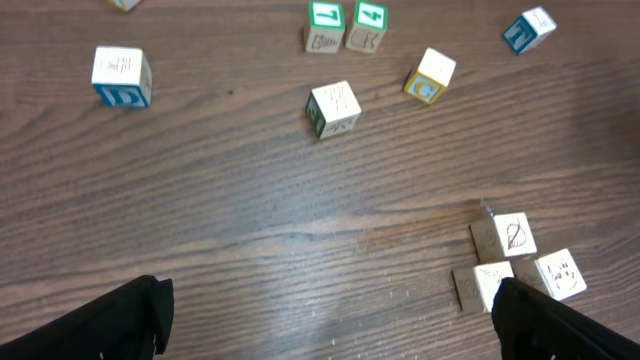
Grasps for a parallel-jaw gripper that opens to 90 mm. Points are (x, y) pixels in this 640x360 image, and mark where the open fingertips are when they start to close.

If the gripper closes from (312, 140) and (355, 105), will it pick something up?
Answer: Yes

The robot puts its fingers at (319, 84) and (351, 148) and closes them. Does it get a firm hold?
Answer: Yes

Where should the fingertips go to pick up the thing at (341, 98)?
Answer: [[291, 128], [365, 106]]

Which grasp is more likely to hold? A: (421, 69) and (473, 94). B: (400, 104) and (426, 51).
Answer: B

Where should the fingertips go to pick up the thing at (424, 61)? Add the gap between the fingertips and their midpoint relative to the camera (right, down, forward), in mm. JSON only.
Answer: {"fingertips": [[399, 68], [448, 95]], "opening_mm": 52, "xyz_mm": [96, -92, 302]}

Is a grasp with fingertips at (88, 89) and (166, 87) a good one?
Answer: Yes

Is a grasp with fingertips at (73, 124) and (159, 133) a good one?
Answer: No

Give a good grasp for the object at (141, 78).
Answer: [[98, 123], [159, 55]]

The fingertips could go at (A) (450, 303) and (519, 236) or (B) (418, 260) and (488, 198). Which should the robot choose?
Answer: A

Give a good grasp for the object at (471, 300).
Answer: [[457, 233], [506, 282]]

